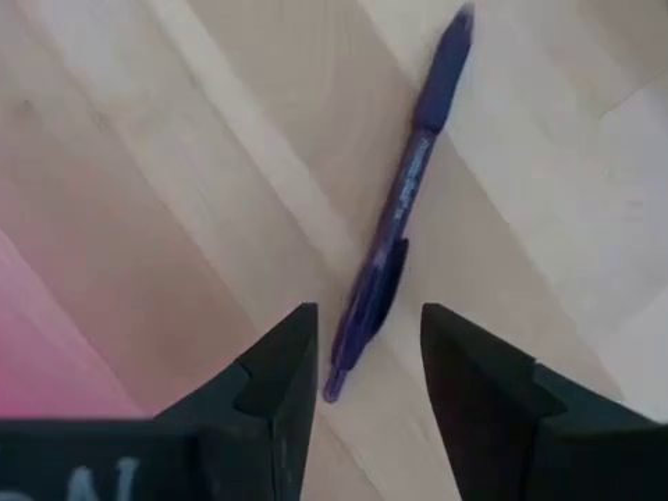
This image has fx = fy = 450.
> Please compute the straight-line distance between pixel (315, 35) and the dark pen at (394, 206).
6.4 centimeters
> Please tell me the depth of the dark pen at (394, 206) as seen from the camera.
15.5 centimeters
> Determine whether pixel (276, 384) or pixel (549, 77) is closer to the camera.
pixel (276, 384)
> From the camera's viewpoint, is pixel (313, 341) closer in than pixel (491, 281)? Return a boolean.
true
